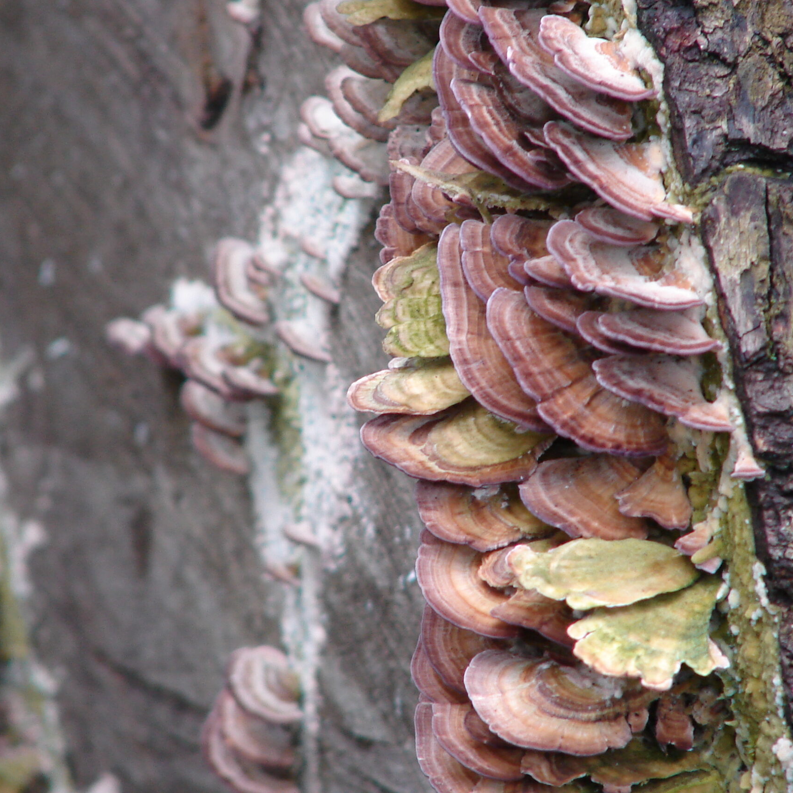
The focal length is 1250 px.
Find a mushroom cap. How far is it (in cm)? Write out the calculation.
Position in the image: (479, 344)
Edge pixels: (438, 241), (524, 427)
Apparent size = √((524 − 438)² + (427 − 241)²) = 205 px
Real size ≈ 3.6 cm
Depth = focal length × real size ÷ apparent size = 1250 × 3.6 ÷ 205 = 22.0 cm
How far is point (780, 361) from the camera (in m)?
0.217
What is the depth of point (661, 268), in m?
0.221
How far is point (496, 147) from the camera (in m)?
0.213
